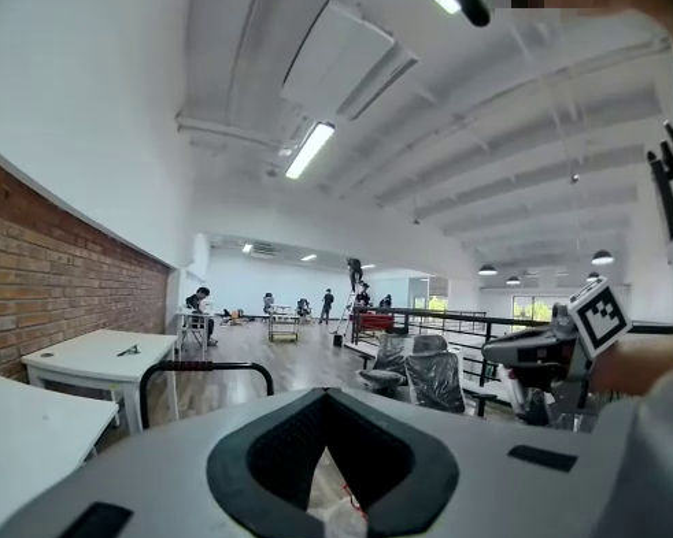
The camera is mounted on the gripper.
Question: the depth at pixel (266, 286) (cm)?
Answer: It's 537.6 cm away.

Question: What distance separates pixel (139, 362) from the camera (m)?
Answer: Close to 0.618 m.

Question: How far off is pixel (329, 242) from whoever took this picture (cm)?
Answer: 423.8 cm from the camera.

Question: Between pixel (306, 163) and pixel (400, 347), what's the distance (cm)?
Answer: That's roughly 270.3 cm.

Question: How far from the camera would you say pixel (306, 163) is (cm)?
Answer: Somewhere near 256.8 cm.

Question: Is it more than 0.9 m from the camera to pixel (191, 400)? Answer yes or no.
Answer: yes

